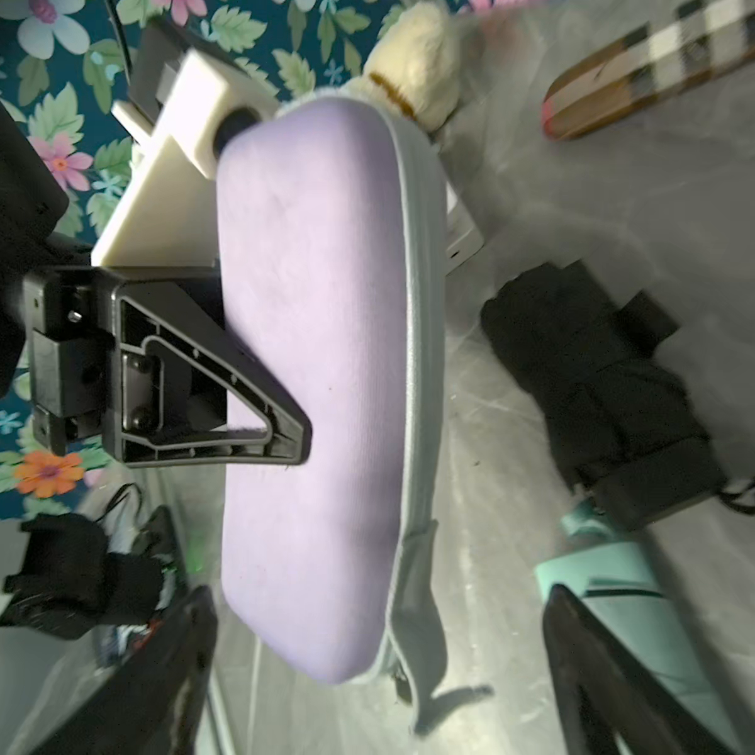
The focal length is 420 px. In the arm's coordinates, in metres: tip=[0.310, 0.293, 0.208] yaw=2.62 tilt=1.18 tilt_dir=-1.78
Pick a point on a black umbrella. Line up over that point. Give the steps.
Black umbrella: at (599, 398)
Spot straight below the gripper: (593, 655)
Error right in the picture ≈ 0.045 m
Error up in the picture ≈ 0.106 m
Picture right, in the arm's axes = (cos(yaw), sin(yaw)) = (cos(2.62), sin(2.62)) = (-0.867, 0.498)
Picture up, in the arm's axes = (-sin(yaw), cos(yaw)) = (-0.498, -0.867)
Move = error right × picture right + error up × picture up = 0.045 × (-0.867, 0.498) + 0.106 × (-0.498, -0.867) = (-0.092, -0.069) m
New position = tip + move = (0.310, 0.293) + (-0.092, -0.069) = (0.218, 0.224) m
Distance to move = √((-0.092)² + (-0.069)²) = 0.115 m
Lined up to begin with (within 0.02 m)? 0.115 ≥ 0.02, so no
